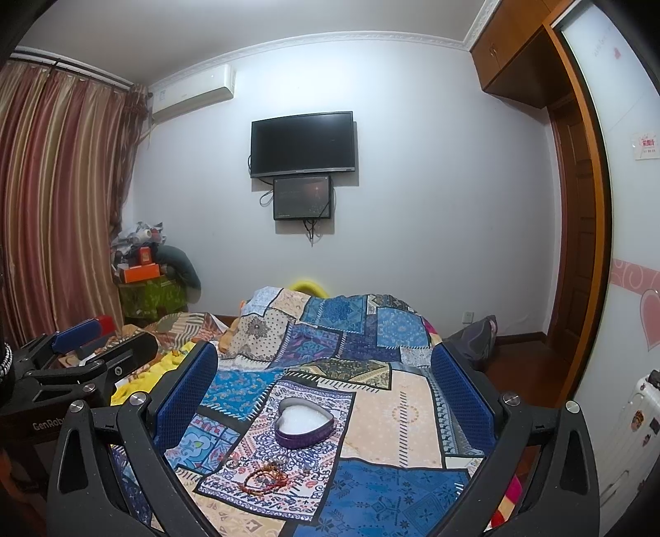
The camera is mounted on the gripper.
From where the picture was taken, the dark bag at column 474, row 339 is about 1.41 m away.
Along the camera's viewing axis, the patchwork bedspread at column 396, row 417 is 0.42 m out.
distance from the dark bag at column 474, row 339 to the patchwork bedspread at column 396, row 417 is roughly 1.32 m
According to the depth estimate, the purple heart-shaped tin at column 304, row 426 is 0.37 m from the camera.
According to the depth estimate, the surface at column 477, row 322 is 1.56 m from the camera.
